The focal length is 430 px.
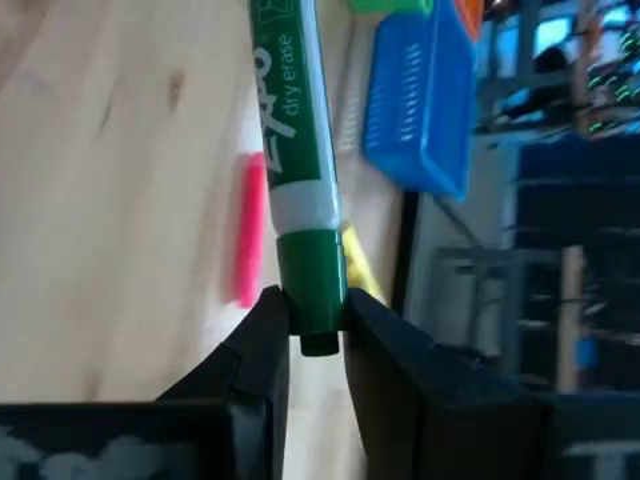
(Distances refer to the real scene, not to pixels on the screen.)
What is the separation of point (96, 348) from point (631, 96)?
398.1 centimetres

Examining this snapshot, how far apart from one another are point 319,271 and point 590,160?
4.993 meters

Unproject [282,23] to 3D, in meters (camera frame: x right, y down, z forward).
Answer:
(-0.009, -0.052, 0.104)

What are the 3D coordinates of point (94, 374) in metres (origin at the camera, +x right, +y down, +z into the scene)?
(-0.093, 0.055, 0.171)

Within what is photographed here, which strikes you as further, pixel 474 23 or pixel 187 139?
pixel 474 23

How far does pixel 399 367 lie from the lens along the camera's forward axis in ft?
0.230

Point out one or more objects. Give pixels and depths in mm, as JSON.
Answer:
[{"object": "marker", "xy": [291, 128], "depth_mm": 101}, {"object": "blue bin", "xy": [424, 94], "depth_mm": 329}]

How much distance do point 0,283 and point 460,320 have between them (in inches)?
132.01

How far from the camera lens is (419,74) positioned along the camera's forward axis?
0.336m

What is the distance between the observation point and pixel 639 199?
3.966 metres

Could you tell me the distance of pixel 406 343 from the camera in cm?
7.7

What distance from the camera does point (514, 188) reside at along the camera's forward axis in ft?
15.074

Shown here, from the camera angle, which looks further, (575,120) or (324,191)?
(575,120)

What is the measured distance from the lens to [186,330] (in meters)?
0.211

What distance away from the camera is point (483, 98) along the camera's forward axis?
10.686ft

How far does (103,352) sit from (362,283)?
0.680 feet

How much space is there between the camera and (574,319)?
8.086 feet

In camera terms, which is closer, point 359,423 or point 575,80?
point 359,423
